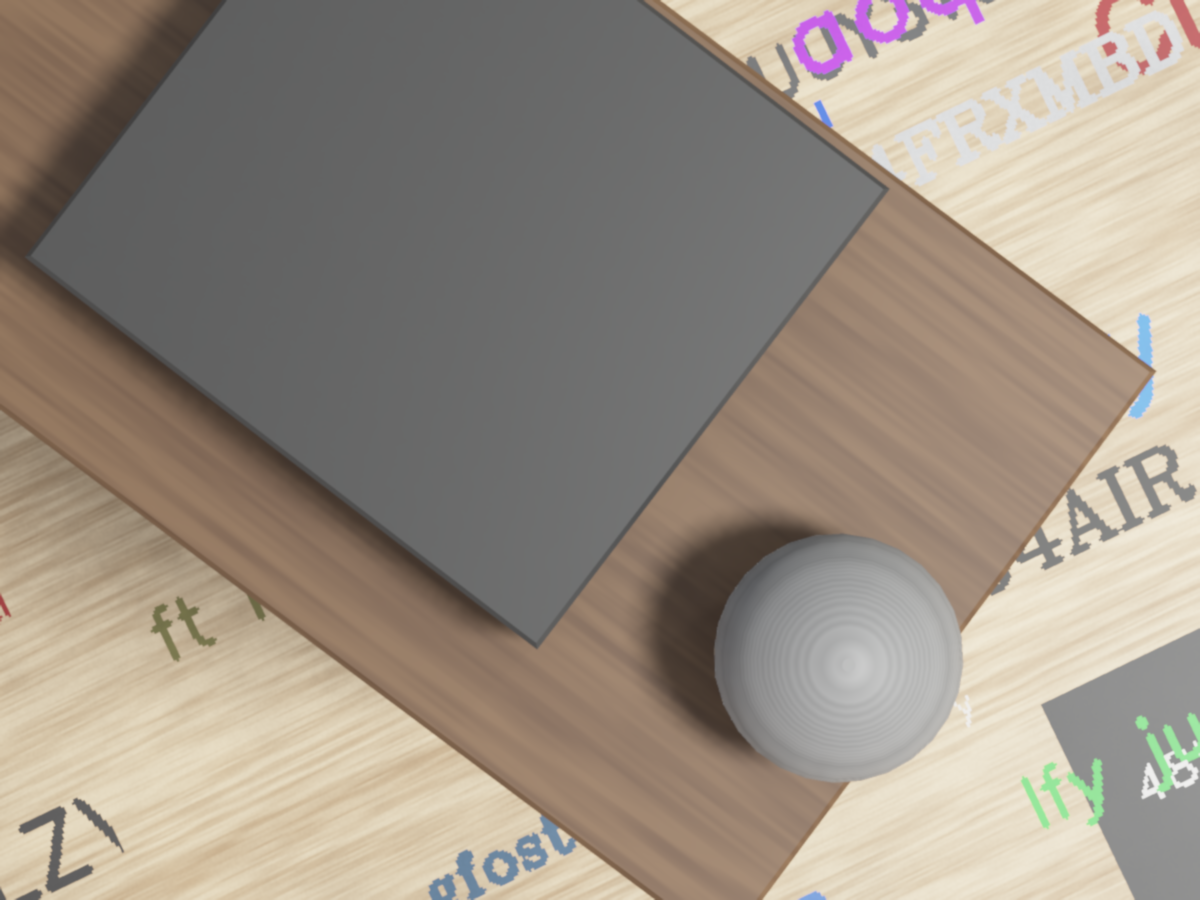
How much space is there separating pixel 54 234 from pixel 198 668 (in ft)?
1.168

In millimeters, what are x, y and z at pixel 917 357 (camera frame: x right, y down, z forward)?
(53, -15, 497)

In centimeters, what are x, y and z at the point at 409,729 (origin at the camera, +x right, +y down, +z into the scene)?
(-5.2, 7.7, 81.4)

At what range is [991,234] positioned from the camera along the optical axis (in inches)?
32.12

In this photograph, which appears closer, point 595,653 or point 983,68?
point 595,653

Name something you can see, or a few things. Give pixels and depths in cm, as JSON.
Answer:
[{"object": "box", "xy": [463, 260], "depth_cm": 47.2}]

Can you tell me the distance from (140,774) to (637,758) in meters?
0.346

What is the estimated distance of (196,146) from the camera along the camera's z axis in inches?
18.57

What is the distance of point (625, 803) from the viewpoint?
496mm

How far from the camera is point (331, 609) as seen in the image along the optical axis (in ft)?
1.629

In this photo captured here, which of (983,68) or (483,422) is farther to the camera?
(983,68)

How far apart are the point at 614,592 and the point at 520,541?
0.031 m

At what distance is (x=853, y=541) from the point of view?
0.471 m

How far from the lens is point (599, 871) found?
2.670ft

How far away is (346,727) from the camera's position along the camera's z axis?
81.4 cm

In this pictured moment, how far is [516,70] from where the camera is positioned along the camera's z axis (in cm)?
47.2

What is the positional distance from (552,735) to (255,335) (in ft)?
0.278
